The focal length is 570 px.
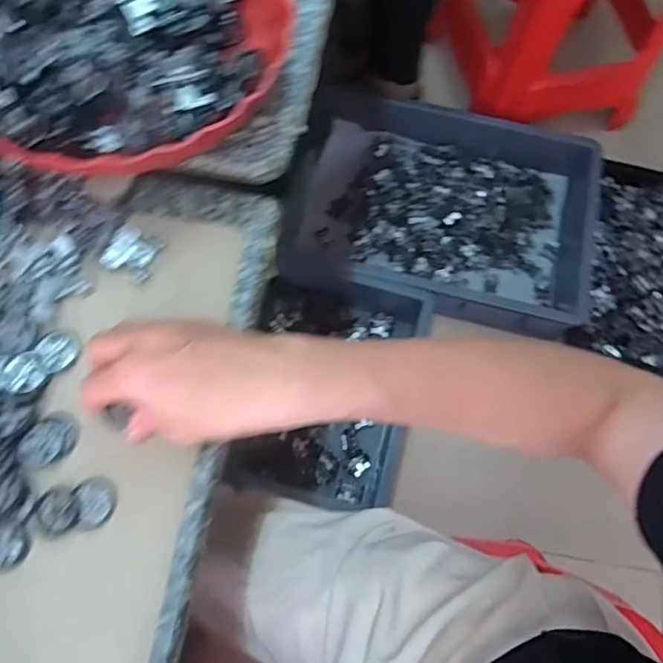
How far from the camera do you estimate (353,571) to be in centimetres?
47.8

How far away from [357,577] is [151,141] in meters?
0.371

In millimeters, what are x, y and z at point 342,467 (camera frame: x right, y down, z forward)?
(20, 249, 1033)

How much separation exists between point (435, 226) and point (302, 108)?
75.2cm

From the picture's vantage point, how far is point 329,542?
1.705ft

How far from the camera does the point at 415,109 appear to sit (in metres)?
1.202

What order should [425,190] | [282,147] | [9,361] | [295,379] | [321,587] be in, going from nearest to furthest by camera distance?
1. [295,379]
2. [9,361]
3. [282,147]
4. [321,587]
5. [425,190]

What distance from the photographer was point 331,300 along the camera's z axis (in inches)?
45.19

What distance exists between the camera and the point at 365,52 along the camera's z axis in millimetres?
1177

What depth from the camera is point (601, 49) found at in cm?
140.9

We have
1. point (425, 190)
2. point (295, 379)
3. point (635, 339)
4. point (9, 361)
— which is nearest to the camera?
point (295, 379)

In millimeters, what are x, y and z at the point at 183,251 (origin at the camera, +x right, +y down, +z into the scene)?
(-105, -57, 402)

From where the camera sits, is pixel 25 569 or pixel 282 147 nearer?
pixel 25 569

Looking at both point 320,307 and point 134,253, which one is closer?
point 134,253

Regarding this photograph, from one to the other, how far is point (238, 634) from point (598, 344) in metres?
0.849

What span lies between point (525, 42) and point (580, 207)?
1.099ft

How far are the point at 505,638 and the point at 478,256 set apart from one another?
2.785 ft

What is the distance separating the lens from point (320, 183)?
1.222 m

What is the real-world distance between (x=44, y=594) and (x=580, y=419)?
322 millimetres

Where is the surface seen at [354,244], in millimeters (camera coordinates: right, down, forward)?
(49, -182, 1179)

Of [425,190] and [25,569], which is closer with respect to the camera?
[25,569]

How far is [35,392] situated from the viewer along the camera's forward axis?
357mm

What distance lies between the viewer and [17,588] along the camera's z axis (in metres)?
0.327
